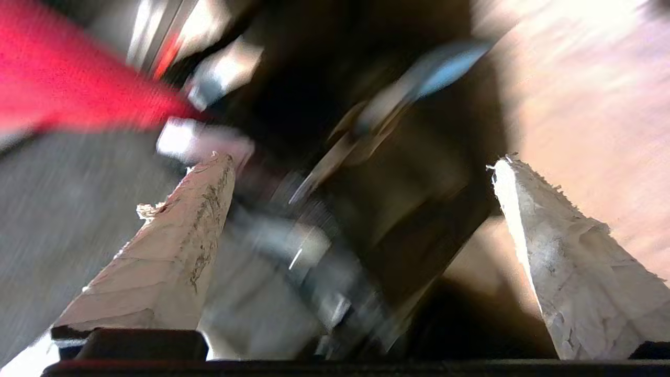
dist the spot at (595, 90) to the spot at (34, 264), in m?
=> 0.805 m
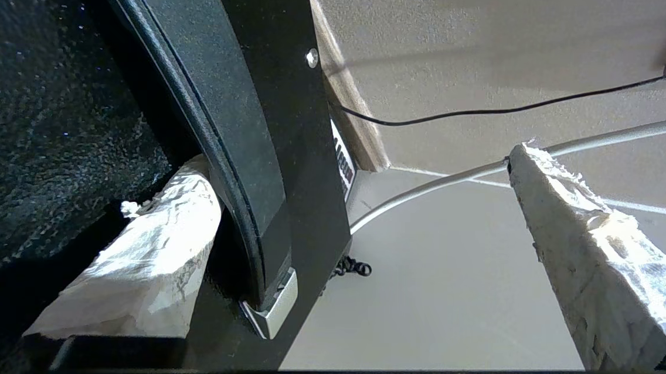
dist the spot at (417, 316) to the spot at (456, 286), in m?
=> 0.064 m
